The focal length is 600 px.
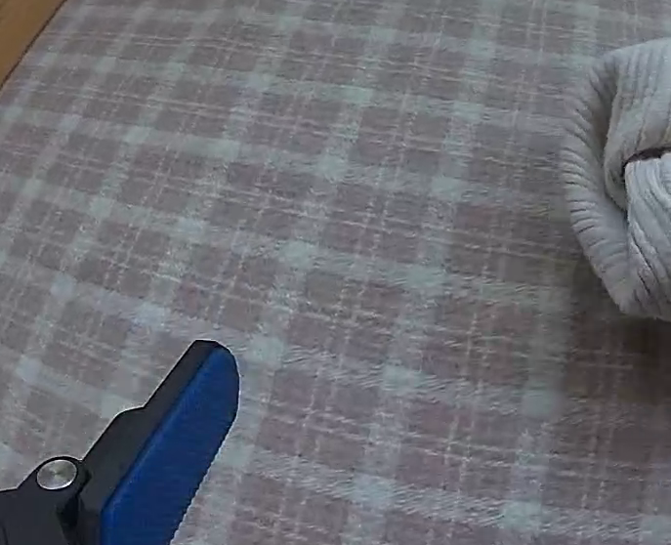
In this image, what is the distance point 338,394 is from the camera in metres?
0.196

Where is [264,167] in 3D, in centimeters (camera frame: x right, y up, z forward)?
(-2.9, 4.1, 23.7)

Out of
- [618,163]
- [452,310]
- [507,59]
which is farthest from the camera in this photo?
[507,59]

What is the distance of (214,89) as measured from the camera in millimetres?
258

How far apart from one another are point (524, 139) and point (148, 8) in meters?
0.210

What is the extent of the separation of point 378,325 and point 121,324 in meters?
0.097

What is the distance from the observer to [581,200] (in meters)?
0.180

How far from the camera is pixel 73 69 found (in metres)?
0.280

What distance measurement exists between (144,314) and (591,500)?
0.166 metres

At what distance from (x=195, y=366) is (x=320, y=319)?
104mm

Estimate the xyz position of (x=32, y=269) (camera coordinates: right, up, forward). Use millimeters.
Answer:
(-130, -3, 234)

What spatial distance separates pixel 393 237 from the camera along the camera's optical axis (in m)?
0.216

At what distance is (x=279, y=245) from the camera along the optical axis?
22.1 cm

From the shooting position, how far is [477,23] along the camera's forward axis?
0.254m

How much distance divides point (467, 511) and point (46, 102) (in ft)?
0.861

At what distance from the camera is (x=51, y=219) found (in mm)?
242

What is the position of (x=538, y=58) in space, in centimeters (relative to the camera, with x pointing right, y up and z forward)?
(8.8, 9.4, 24.0)

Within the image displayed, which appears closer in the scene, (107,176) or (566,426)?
(566,426)

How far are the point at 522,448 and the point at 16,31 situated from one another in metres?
0.324

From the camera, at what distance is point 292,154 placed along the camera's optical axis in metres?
0.237

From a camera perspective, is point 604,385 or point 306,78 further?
point 306,78

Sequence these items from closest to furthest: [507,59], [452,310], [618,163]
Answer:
[618,163], [452,310], [507,59]

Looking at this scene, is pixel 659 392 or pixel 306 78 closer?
pixel 659 392
